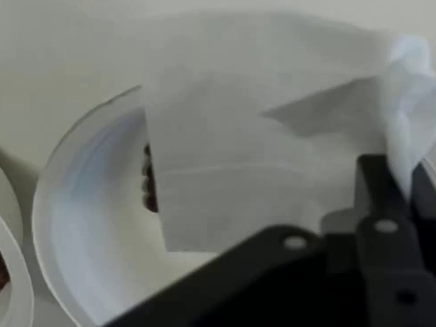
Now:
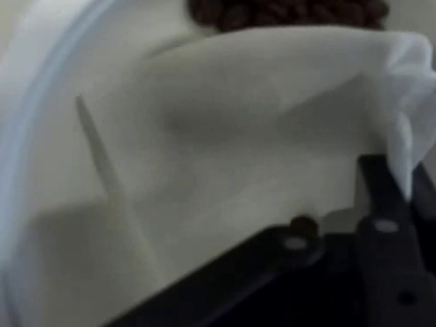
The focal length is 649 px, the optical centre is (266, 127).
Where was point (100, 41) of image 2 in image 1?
[103, 48]
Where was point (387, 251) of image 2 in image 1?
on the gripper
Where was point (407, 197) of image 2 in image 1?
on the gripper
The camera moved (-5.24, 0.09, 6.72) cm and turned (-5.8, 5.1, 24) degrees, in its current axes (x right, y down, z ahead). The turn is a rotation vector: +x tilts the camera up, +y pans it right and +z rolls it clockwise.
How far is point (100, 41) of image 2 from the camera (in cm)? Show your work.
In image 1: (103, 48)
Lens distortion: small
Without the rotation = (103, 48) rotated by (5.8, -5.1, -24) degrees = (6, 68)
Parallax in x = 6 - 100 = -94 px
Pixels from centre = 6 - 266 = -260 px
Depth = (focal length * move right - pixels from centre * move ahead) / parallax = (649 * (-5.24) - (-260) * 6.72) / (-94) = (-3400.76 - (-1747.2)) / (-94) = -1653.56 / (-94) = 17.6 cm
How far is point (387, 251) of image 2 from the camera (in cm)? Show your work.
In image 1: it moves with the camera, so can't triangulate
Estimated depth ~ 11.6 cm
